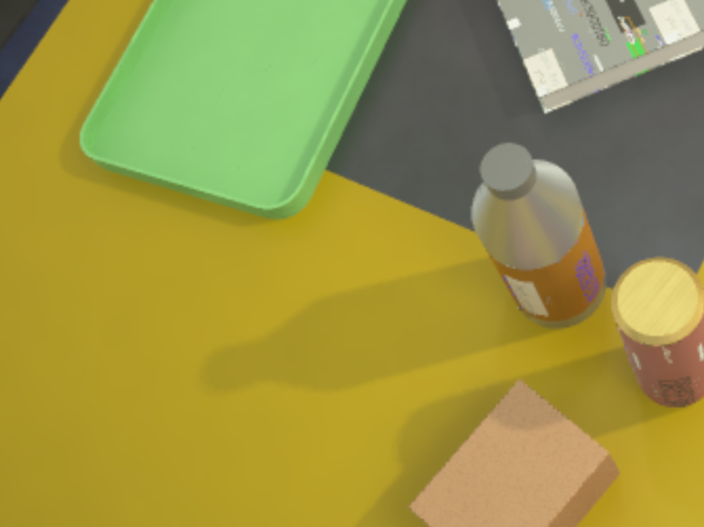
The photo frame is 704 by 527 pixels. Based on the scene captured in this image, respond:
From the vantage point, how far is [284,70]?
0.962m

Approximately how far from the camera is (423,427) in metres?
0.811

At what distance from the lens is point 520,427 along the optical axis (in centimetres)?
73.0

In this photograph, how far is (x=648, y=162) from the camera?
832mm

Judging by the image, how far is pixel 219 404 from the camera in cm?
86.8

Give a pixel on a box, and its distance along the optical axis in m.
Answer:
(515, 490), 0.716 m

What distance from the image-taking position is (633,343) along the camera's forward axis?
659mm

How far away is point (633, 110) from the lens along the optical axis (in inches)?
33.55

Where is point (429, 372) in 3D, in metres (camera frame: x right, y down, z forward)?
(0.054, 0.075, 0.825)

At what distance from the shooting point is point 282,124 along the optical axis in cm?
94.1
